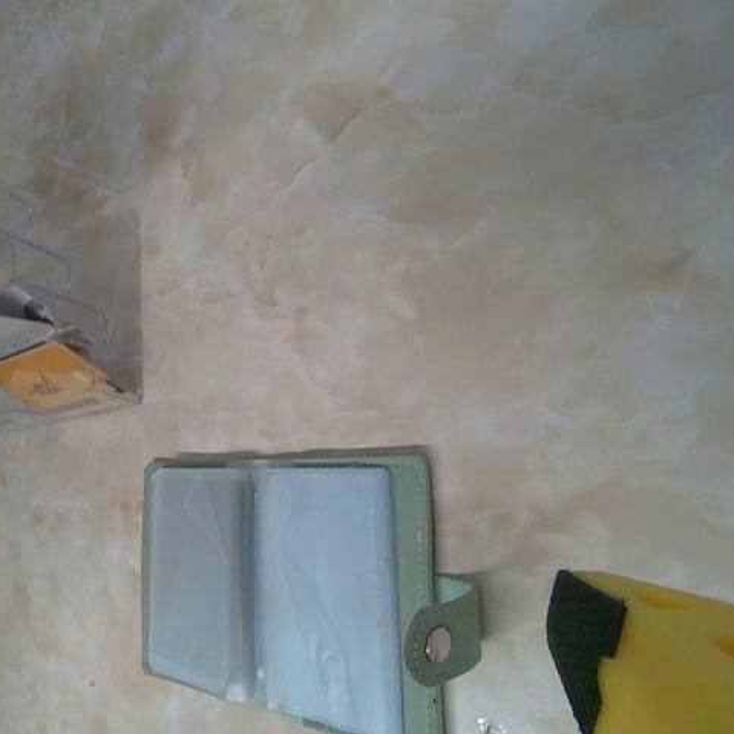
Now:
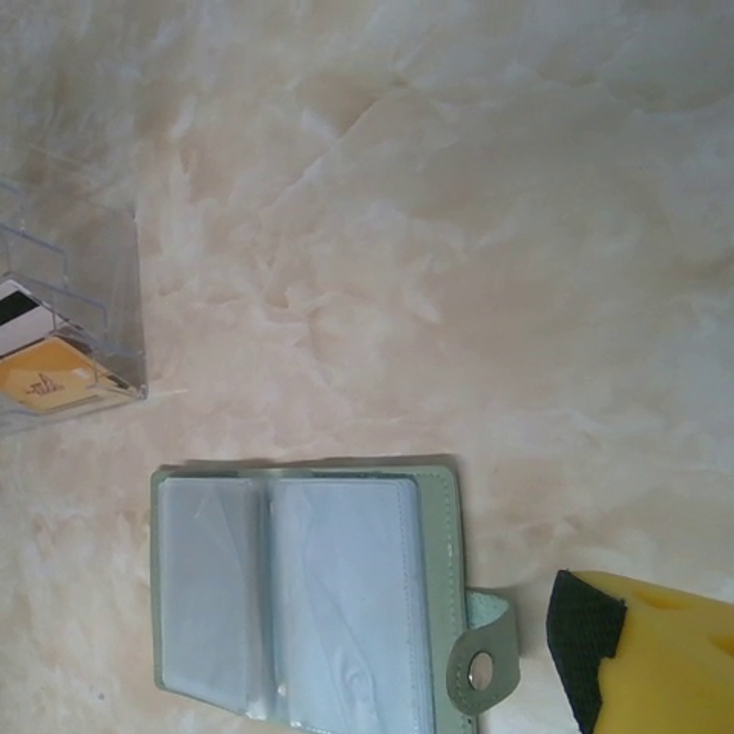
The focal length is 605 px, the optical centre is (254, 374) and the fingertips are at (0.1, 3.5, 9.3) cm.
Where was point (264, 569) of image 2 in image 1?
[247, 556]
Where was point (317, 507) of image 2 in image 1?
[298, 496]
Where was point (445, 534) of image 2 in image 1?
[416, 521]
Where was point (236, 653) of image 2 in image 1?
[219, 638]
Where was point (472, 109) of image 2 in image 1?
[450, 119]
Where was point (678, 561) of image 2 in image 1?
[632, 547]
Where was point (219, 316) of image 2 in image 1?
[213, 314]
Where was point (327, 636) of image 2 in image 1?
[303, 620]
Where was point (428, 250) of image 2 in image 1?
[406, 252]
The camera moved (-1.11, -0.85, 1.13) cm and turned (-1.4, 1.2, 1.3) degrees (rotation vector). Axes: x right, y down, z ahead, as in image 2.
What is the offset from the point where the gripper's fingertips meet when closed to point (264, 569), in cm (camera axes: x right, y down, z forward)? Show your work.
Same point in image 1: (247, 556)
Lens distortion: small
Without the rotation = (247, 556) rotated by (1.4, -1.2, -1.3) degrees = (238, 540)
Parallax in y = 540 - 569 = -29 px
Pixels from centre = 540 - 374 = 166 px
Depth = (focal length * move down - pixels from centre * move ahead) / parallax = (605 * (-0.85) - 166 * 1.13) / (-29) = (-514.25 - 187.58) / (-29) = -701.83 / (-29) = 24.2 cm
Right of the camera = (x - centre x) * depth / focal length = (264 - 254) * 24.2 / 605 = 0.4 cm
Down from the camera = (y - centre y) * depth / focal length = (569 - 374) * 24.2 / 605 = 7.8 cm
From the fingertips = (right, down, depth) - fingertips = (0.4, 7.8, 24.2) - (0.1, 3.5, 9.3) = (0.3, 4.3, 14.9) cm
Between the fingers? no
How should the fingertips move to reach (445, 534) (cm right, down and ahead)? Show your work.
Same point in image 1: (416, 521)
Lens distortion: small
Without the rotation = (416, 521) rotated by (1.4, -1.2, -1.3) degrees = (405, 501)
Parallax in x = 405 - 445 = -40 px
Pixels from centre = 405 - 254 = 151 px
Depth = (focal length * move right - pixels from centre * move ahead) / parallax = (605 * (-1.11) - 151 * 1.13) / (-40) = (-671.55 - 170.63) / (-40) = -842.18 / (-40) = 21.1 cm
Right of the camera = (x - centre x) * depth / focal length = (445 - 254) * 21.1 / 605 = 6.7 cm
Down from the camera = (y - centre y) * depth / focal length = (534 - 374) * 21.1 / 605 = 5.6 cm
From the fingertips = (right, down, depth) - fingertips = (6.7, 5.6, 21.1) - (0.1, 3.5, 9.3) = (6.6, 2.1, 11.8) cm
Between the fingers? no
